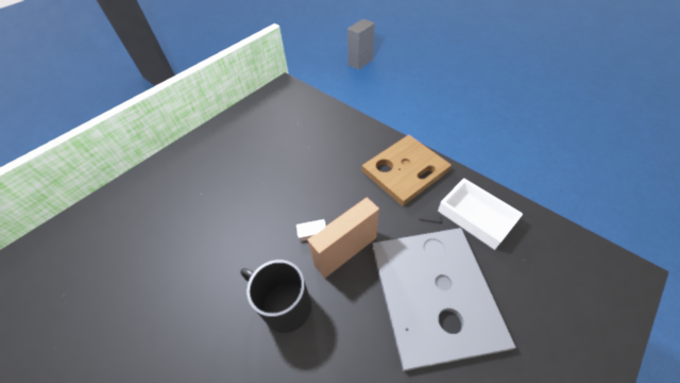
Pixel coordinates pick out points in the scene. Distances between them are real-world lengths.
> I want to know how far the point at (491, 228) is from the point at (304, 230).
36.7 cm
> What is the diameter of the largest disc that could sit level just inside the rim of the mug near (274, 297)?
7.9 cm
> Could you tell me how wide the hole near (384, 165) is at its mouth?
4.0 cm
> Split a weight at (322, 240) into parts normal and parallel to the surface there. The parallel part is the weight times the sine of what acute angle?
1 degree
